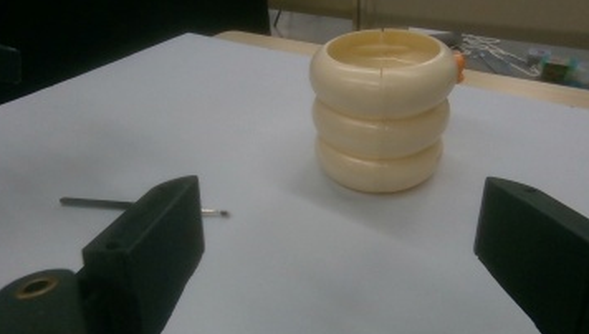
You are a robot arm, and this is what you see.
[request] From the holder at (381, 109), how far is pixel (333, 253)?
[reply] 10 centimetres
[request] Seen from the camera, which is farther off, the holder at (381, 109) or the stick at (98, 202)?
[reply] the stick
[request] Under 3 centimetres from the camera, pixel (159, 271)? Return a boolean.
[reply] false
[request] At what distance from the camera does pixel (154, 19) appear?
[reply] 127 centimetres
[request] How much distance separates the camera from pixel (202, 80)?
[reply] 48 centimetres
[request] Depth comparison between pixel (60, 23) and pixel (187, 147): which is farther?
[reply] pixel (60, 23)
